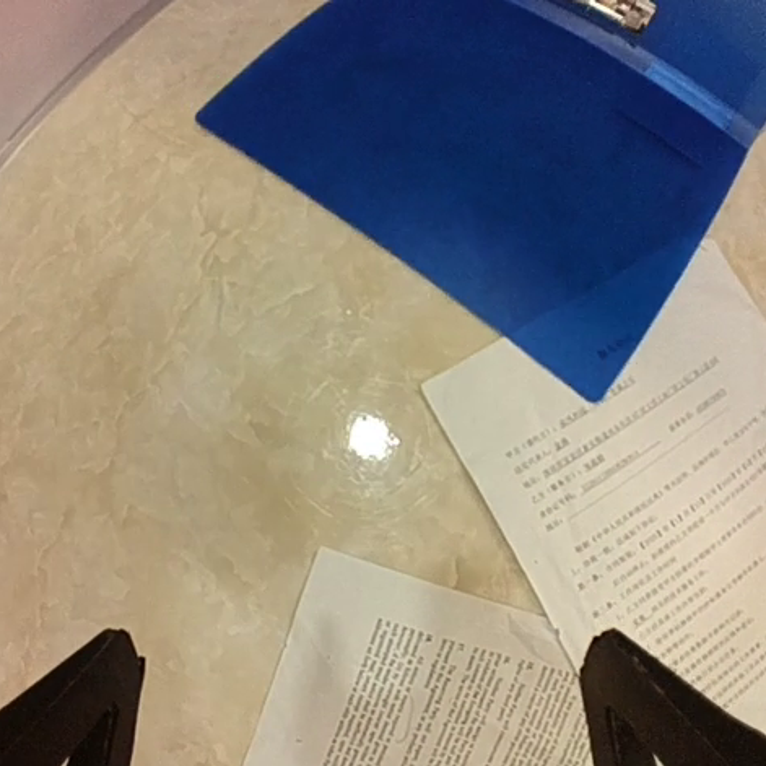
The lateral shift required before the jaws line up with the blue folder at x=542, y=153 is 4.5 inches to the right.
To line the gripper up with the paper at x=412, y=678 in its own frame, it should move 1.1 inches to the right and 6.2 inches down.
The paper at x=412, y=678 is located 7.6 inches from the end effector's fingertips.
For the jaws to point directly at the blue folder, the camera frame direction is up.
